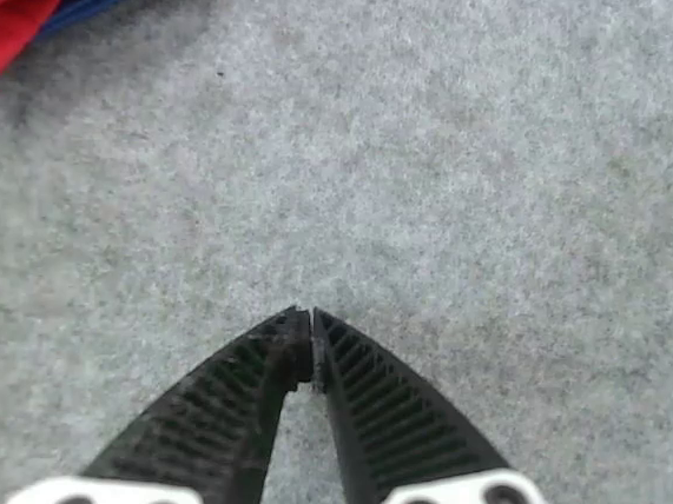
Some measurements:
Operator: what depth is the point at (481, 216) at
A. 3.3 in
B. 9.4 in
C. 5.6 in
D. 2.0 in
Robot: C
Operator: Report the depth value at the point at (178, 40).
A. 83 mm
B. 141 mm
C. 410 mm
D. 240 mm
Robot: B
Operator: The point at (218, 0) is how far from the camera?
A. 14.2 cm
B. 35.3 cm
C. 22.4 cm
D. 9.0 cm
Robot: A
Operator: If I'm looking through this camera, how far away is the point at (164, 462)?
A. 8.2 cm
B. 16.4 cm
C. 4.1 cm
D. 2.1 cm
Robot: A
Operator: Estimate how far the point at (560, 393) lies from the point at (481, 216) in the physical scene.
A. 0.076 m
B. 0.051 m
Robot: B
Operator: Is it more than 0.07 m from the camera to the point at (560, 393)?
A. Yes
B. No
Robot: A
